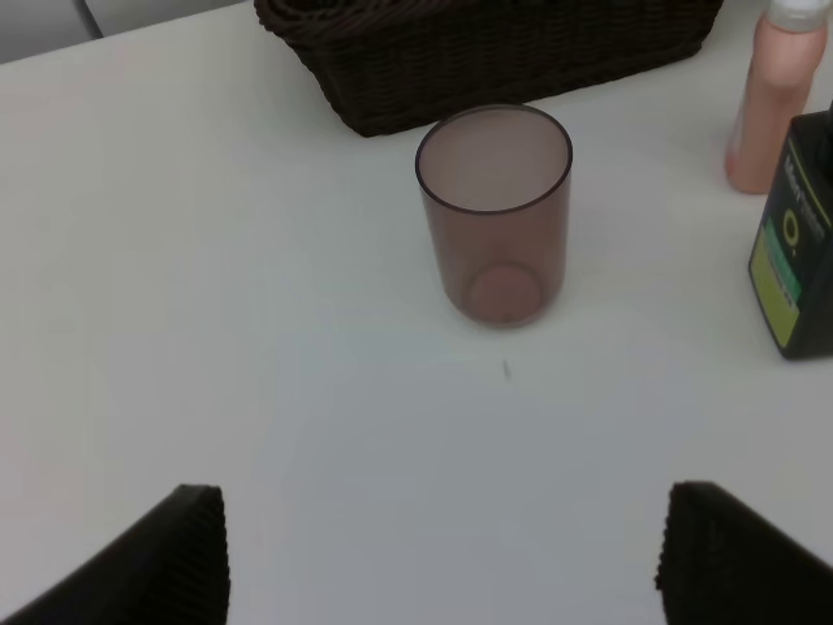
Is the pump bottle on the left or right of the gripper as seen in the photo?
right
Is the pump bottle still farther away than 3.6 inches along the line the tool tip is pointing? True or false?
true
